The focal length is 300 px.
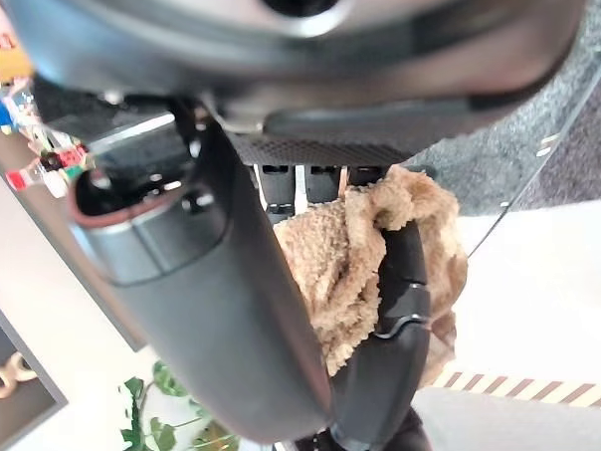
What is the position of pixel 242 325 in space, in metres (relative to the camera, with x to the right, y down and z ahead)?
(-0.014, 0.023, 0.069)

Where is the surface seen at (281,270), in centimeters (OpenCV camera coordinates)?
(-0.5, 1.1, 7.5)

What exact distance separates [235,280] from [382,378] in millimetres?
133

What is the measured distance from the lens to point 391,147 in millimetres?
80

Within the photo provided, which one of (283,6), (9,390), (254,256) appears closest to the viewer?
(283,6)

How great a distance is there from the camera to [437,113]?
55mm

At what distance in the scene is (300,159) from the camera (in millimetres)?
90

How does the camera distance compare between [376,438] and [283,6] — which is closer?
[283,6]

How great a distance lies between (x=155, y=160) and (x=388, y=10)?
0.144 ft

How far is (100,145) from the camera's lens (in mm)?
51

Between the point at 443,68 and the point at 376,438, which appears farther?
the point at 376,438

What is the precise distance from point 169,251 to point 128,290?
1.4 centimetres

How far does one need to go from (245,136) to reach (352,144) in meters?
0.027

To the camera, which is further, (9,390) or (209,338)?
(9,390)

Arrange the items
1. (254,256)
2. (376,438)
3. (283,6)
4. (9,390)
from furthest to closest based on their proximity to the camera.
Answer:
(9,390) > (376,438) > (254,256) > (283,6)

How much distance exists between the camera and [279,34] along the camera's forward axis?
1.72 inches

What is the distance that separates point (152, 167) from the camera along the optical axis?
0.055 m

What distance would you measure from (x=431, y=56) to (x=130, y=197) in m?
0.057

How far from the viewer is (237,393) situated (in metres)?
0.077

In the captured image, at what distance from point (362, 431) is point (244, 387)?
131mm

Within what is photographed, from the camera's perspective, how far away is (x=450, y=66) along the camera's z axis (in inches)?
1.89

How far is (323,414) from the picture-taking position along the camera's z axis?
0.094 meters

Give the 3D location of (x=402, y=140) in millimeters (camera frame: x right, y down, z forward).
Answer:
(21, -18, 64)
